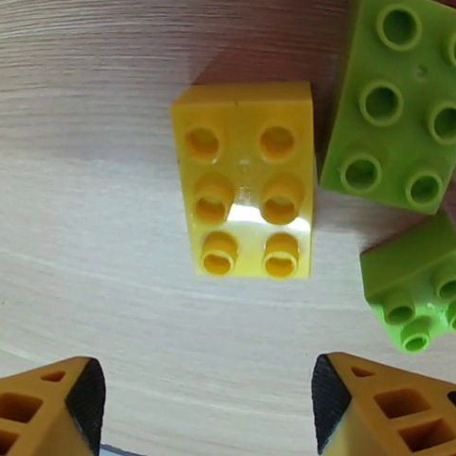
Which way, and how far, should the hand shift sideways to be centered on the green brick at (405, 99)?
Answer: 4.0 cm right
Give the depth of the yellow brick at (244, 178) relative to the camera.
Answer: 9.0 cm
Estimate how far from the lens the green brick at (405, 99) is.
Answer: 7.2 cm
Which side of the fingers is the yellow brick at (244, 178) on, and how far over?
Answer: 0.7 cm right
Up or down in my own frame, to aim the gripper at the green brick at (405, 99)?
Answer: up
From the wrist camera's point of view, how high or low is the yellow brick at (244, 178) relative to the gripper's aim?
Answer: 4.4 cm up
